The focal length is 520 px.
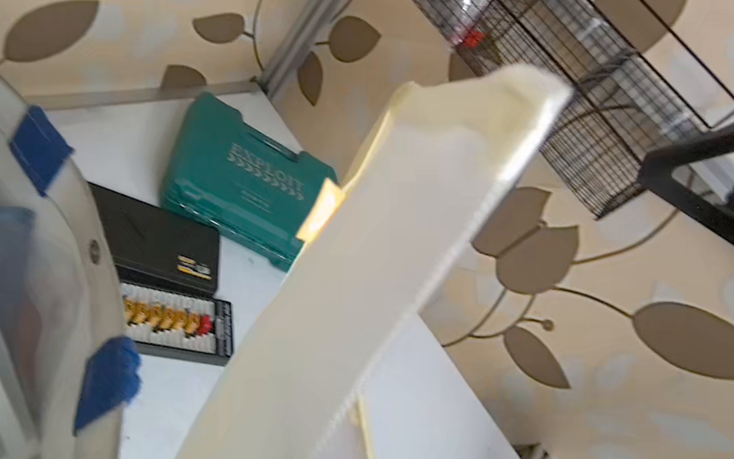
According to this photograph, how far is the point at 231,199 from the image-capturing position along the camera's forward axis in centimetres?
60.2

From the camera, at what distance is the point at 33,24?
496mm

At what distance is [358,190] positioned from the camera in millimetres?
108

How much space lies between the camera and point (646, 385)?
2.476 ft

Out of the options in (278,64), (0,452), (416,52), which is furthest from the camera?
(278,64)

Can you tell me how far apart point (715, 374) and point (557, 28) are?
17.52 inches

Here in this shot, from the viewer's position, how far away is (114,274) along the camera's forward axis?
0.859 feet

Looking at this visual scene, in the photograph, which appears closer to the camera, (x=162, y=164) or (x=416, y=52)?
(x=162, y=164)

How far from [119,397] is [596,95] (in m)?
0.609

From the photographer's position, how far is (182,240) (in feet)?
1.818

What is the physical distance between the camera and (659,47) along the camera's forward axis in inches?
25.39

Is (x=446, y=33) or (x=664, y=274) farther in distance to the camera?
(x=664, y=274)

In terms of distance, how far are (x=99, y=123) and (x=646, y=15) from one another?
0.660 metres

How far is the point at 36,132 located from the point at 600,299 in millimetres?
710

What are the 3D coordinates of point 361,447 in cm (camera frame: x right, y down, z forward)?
(-1.1, 23.6, 60.2)

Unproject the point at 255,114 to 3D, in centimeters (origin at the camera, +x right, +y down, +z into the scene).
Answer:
(-18.7, -17.4, 81.5)

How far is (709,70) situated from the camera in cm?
62.5

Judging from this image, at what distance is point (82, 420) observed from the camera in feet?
0.757

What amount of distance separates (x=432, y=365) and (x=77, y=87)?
60.3cm

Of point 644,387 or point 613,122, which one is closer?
point 613,122

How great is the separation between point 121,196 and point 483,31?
17.17 inches

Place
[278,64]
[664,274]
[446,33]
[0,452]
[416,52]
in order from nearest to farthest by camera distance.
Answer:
1. [0,452]
2. [446,33]
3. [664,274]
4. [416,52]
5. [278,64]

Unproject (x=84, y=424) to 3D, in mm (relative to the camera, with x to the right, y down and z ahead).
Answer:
(-135, 87, 228)
